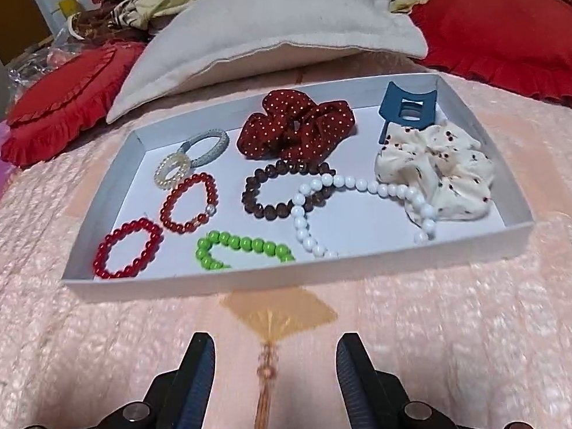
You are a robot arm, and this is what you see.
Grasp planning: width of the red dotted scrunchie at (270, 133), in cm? 9.5
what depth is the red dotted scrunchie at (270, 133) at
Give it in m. 0.287
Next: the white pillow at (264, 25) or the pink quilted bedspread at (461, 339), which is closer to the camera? pink quilted bedspread
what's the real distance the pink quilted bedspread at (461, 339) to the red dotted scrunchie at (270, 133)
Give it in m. 0.213
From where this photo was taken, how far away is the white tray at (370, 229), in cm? 24.0
